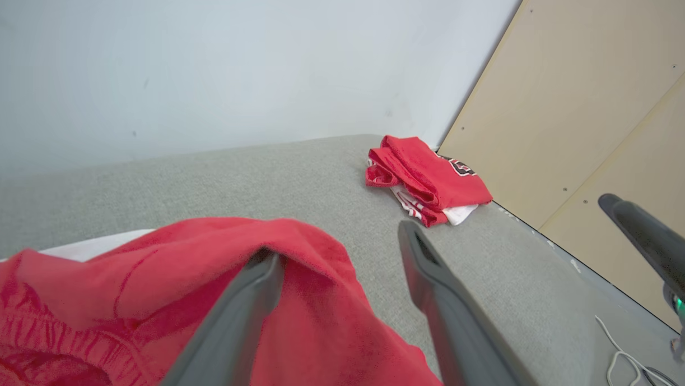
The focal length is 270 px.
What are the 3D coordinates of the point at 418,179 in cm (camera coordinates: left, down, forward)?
(-11.2, -1.9, 41.1)

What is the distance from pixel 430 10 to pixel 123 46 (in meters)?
0.80

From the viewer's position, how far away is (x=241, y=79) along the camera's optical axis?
1.886ft

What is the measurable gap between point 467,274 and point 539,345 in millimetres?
99

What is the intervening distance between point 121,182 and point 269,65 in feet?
1.39

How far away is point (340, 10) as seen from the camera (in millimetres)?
647

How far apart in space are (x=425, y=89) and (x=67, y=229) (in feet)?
3.59

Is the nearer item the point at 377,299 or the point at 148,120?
the point at 377,299

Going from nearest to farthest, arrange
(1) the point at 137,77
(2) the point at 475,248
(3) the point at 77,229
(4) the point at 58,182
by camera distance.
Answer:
(3) the point at 77,229
(4) the point at 58,182
(2) the point at 475,248
(1) the point at 137,77

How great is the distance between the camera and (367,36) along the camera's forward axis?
0.74 metres

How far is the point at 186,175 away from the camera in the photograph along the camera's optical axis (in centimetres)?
31.7

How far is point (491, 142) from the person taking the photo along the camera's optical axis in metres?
1.12

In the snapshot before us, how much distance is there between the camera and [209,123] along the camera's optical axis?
575 millimetres

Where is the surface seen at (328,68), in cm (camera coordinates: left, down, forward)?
(3.6, -31.5, 71.1)

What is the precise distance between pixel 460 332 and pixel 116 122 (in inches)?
23.49

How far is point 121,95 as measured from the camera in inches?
17.50

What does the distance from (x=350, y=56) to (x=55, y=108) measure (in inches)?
24.33

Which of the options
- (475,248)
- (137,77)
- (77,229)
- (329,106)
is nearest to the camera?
(77,229)

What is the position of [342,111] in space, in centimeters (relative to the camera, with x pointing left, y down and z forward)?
(0.1, -24.2, 83.1)

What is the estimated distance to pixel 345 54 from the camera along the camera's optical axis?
2.378ft

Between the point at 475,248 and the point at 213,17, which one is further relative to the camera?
the point at 213,17

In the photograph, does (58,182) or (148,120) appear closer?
(58,182)

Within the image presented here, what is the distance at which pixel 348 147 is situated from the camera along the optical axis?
53.9 cm
